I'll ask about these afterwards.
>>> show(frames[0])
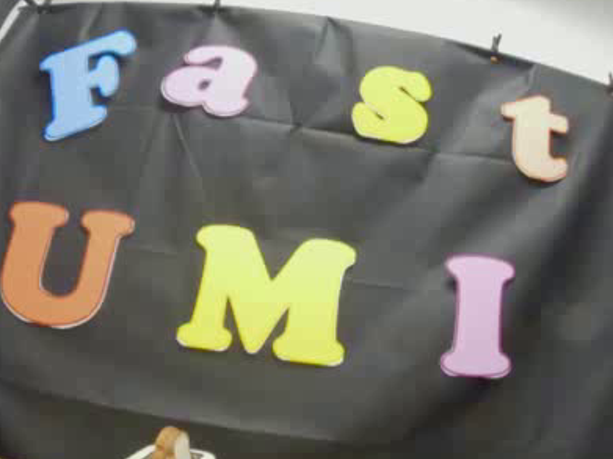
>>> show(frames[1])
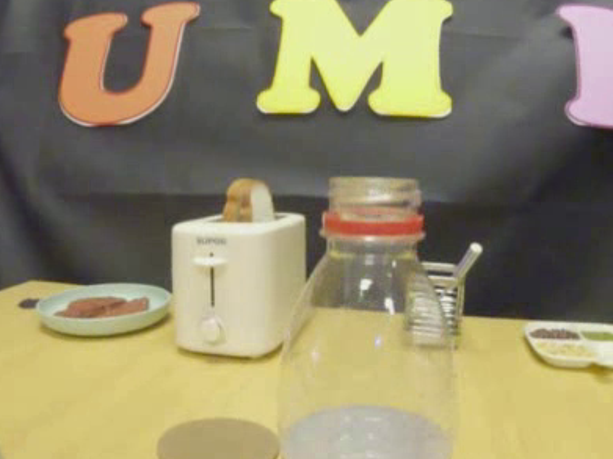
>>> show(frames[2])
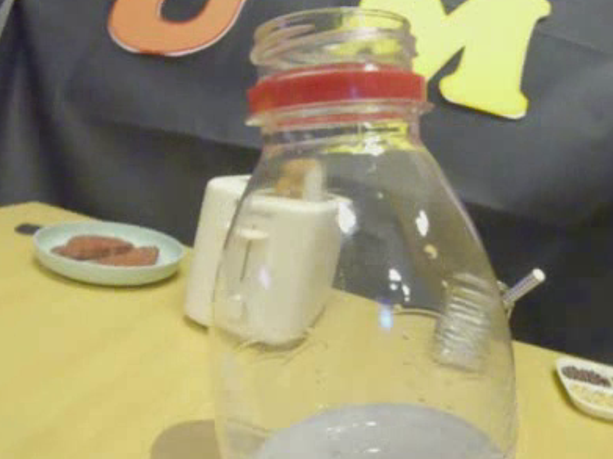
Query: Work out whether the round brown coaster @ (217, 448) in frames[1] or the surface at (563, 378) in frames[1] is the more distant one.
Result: The surface at (563, 378) in frames[1].
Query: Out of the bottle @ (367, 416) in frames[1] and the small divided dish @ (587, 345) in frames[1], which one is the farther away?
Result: The small divided dish.
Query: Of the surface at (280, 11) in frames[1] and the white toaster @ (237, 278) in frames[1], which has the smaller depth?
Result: The white toaster @ (237, 278) in frames[1].
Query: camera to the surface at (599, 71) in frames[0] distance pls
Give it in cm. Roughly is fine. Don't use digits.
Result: One hundred forty centimetres.
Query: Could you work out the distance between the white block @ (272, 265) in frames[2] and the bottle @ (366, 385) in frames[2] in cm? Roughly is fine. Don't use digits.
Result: Three centimetres.
